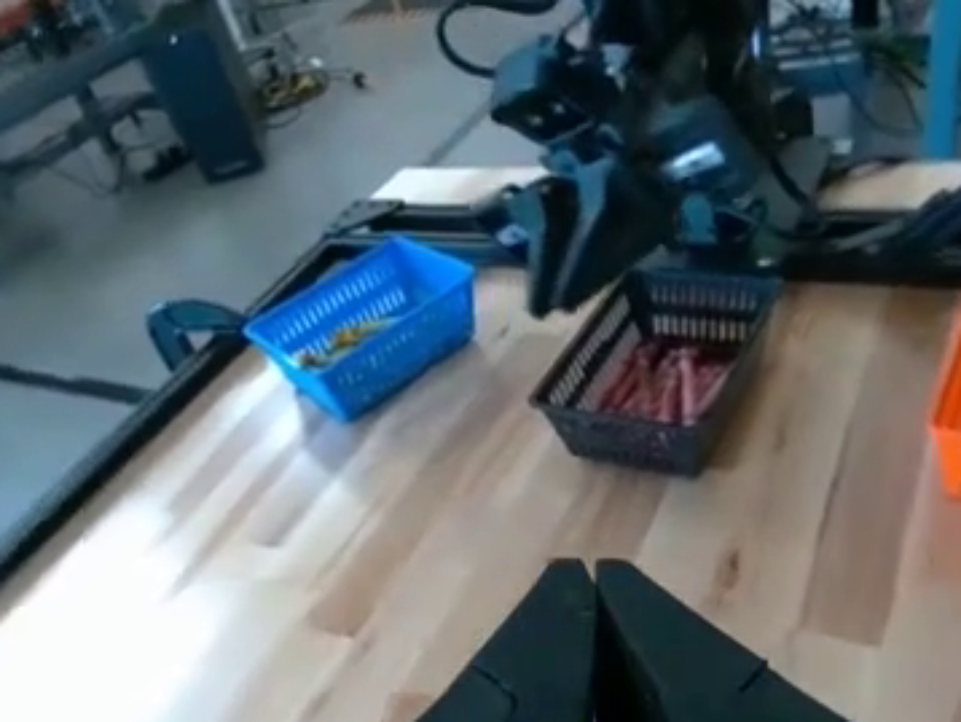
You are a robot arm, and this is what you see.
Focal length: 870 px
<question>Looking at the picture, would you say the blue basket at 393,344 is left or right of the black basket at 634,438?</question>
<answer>left</answer>
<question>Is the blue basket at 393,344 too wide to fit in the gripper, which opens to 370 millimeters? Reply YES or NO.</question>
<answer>NO</answer>
